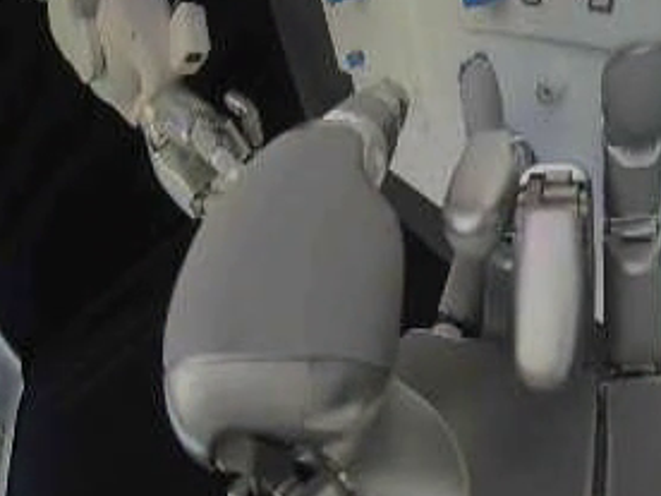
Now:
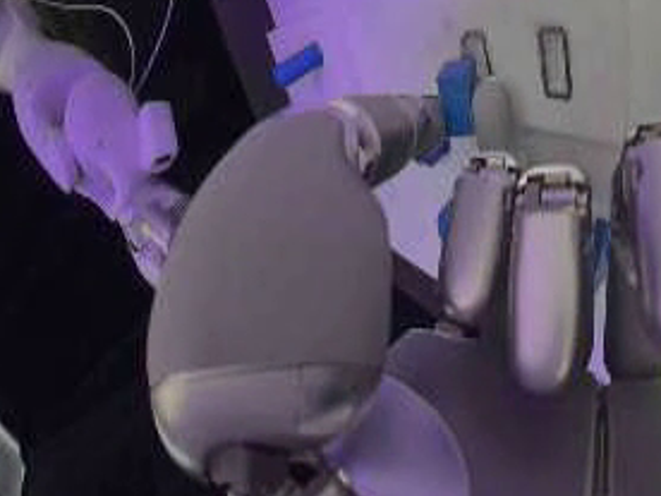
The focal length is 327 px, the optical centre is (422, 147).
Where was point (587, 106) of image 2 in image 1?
[627, 20]
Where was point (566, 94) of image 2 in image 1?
[608, 8]
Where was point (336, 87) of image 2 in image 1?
[382, 11]
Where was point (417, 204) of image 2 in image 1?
[448, 136]
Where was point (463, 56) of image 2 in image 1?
out of view
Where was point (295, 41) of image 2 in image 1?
out of view
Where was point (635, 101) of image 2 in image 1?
out of view
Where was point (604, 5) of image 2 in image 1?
out of view
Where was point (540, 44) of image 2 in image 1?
out of view
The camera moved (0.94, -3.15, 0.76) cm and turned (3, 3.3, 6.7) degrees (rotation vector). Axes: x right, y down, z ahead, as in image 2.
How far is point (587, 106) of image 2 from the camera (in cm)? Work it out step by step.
Same point in image 1: (627, 20)
Lens distortion: too large to triangulate
Depth ≈ 11.2 cm
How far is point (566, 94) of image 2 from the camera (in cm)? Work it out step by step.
Same point in image 1: (608, 8)
Lens distortion: too large to triangulate
Depth ≈ 11.6 cm
